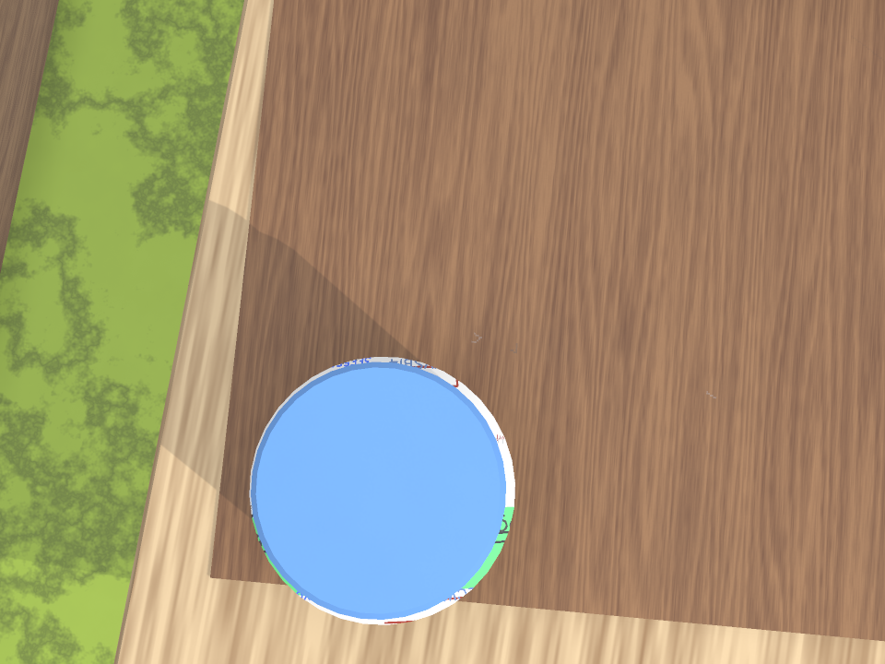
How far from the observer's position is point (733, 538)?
0.489 meters

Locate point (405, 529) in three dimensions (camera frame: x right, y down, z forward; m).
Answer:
(-0.012, 0.062, 0.396)

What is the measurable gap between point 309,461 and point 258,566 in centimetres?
10.8

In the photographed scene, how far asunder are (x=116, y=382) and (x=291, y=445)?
767 millimetres

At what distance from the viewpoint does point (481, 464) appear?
1.306 ft

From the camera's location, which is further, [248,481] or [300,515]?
[248,481]

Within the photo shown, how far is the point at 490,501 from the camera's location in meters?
0.397

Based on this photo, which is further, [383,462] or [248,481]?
[248,481]

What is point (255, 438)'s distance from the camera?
0.497m

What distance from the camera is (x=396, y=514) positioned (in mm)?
397

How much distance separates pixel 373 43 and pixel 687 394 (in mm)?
190

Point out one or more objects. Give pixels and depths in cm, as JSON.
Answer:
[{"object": "jar", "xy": [382, 491], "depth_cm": 39.8}]

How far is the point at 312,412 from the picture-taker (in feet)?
1.316

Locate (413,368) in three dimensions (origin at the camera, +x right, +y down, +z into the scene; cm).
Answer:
(-0.9, 1.2, 40.4)

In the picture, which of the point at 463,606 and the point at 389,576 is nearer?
the point at 389,576

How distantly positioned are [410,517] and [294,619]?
0.117 metres

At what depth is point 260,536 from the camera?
0.398 meters

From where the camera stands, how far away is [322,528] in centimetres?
39.6
